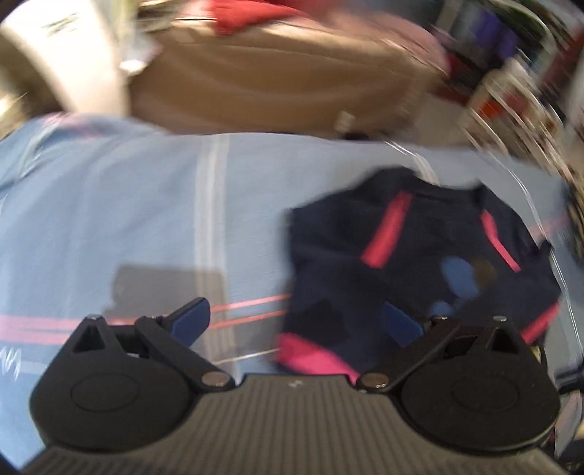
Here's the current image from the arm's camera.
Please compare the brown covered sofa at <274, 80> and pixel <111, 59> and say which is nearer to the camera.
pixel <111, 59>
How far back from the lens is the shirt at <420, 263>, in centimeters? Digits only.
27.9
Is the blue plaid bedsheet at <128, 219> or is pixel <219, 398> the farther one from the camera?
blue plaid bedsheet at <128, 219>
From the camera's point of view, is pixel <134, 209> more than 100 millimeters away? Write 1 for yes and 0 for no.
1
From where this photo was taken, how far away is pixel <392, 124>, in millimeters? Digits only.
1158
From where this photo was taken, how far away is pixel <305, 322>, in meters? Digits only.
0.217
